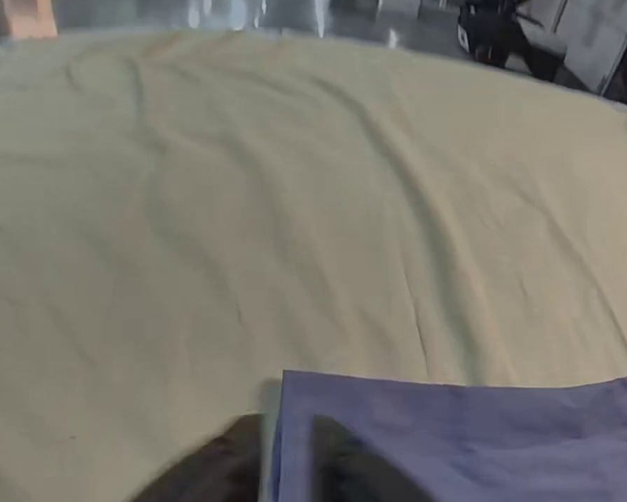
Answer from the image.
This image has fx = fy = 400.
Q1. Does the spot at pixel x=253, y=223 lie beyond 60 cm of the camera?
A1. No.

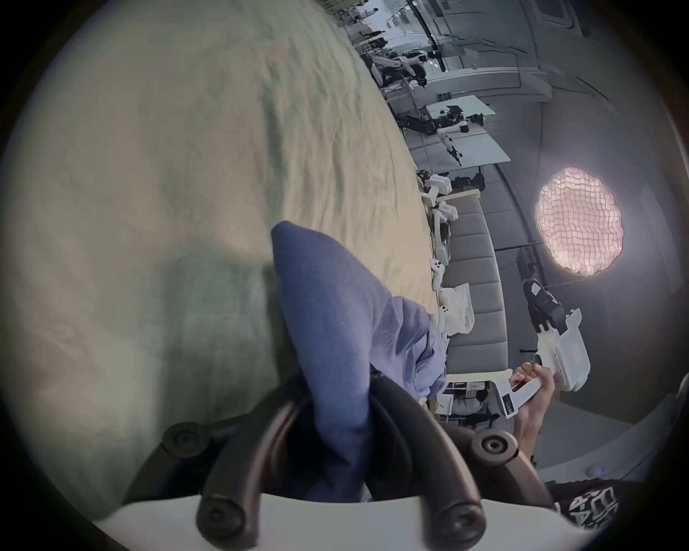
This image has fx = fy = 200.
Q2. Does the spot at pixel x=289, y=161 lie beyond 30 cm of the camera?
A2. No.

